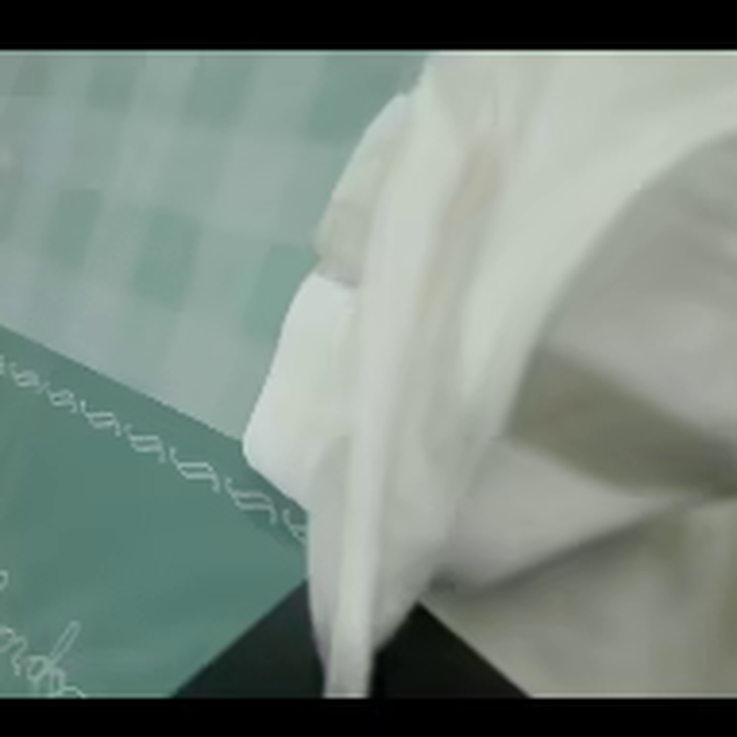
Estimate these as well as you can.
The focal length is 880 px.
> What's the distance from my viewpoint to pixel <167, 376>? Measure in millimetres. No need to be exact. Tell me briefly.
The depth of pixel <167, 376> is 358 mm.
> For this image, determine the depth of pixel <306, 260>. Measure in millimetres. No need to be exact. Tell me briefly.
Pixel <306, 260> has a depth from the camera of 316 mm.
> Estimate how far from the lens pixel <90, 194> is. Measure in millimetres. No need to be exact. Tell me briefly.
From the lens, pixel <90, 194> is about 411 mm away.
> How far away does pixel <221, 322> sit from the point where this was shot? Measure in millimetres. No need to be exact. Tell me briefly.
The estimated depth of pixel <221, 322> from the camera is 341 mm.
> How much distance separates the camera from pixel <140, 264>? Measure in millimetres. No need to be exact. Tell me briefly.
The z-distance from the camera to pixel <140, 264> is 381 mm.
